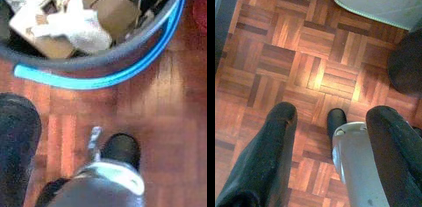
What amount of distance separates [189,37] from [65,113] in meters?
0.26

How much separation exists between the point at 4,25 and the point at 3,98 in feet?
1.40

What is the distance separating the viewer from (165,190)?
61.4 centimetres

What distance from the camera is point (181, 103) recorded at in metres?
0.62

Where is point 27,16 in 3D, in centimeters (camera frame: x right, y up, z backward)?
(-9.9, 11.4, -48.3)

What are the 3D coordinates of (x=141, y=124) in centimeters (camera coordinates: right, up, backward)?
(6.8, -3.7, -62.9)

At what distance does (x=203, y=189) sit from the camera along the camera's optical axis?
1.985 feet

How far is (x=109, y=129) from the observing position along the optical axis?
0.65m

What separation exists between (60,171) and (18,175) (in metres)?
0.57

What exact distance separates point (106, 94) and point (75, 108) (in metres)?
0.06

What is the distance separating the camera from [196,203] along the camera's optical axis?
1.988ft

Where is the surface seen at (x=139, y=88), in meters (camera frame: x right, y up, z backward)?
(0.065, 0.026, -0.633)

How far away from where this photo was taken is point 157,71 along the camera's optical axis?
629mm

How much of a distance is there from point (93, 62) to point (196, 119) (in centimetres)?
27.8

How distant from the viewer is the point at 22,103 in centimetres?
9.8

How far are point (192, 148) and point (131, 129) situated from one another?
11.4 cm

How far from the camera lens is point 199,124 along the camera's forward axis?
0.61 metres

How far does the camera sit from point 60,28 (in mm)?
468
